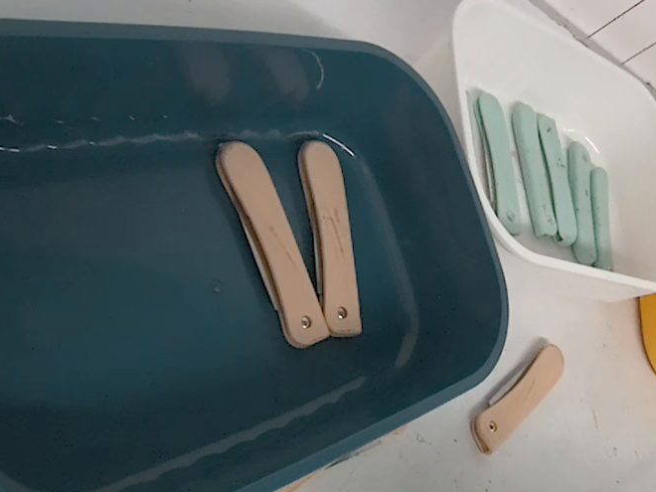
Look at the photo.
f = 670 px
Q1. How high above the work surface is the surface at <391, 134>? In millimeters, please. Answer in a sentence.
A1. Its height is 35 mm.

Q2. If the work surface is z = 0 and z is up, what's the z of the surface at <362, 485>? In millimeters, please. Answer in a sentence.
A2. Its height is 0 mm.

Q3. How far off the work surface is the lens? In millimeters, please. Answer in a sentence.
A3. The camera is at 283 mm.

